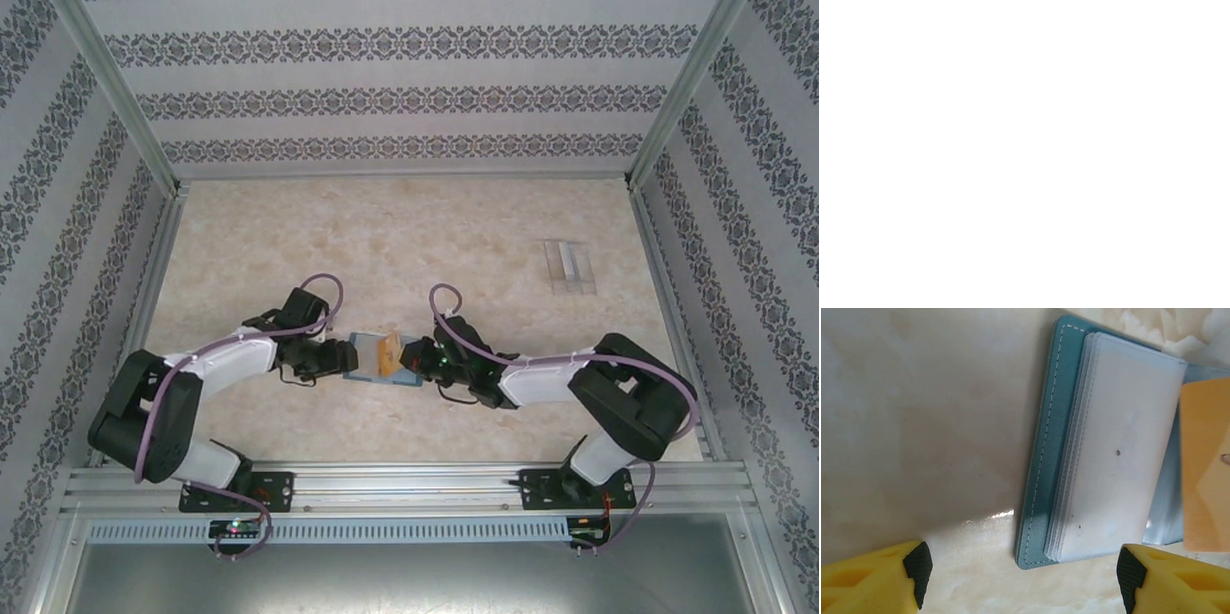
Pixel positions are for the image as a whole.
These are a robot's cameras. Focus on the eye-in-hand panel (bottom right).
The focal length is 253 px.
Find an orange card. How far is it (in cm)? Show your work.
Position in the image: (1204, 468)
Endpoints: (1205, 380), (1205, 551)
Span in the image = 551 − 380 = 171 px
Real span ≈ 8.2 cm
Depth = focal length × real span / span in the image = 253 × 8.2 / 171 = 12.1 cm
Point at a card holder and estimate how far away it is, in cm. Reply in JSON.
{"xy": [1041, 468], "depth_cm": 10.1}
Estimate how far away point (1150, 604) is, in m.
0.070
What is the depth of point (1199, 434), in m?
0.115
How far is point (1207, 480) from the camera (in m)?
0.117
